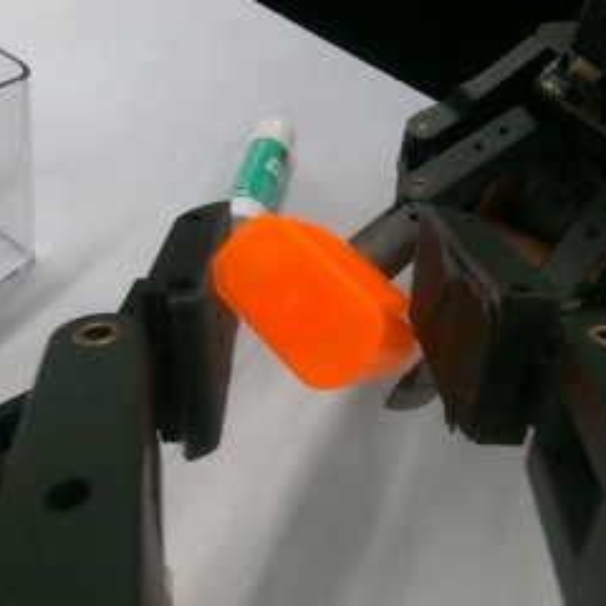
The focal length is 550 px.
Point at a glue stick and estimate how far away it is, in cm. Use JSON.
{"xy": [258, 183], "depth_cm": 27.0}
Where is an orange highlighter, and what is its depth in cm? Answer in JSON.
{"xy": [296, 284], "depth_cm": 9.7}
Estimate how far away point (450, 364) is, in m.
0.091
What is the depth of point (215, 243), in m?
0.099
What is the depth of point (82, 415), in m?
0.060
